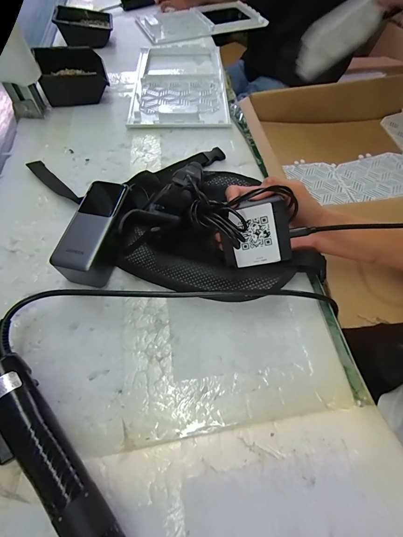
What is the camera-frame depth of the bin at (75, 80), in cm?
58.9
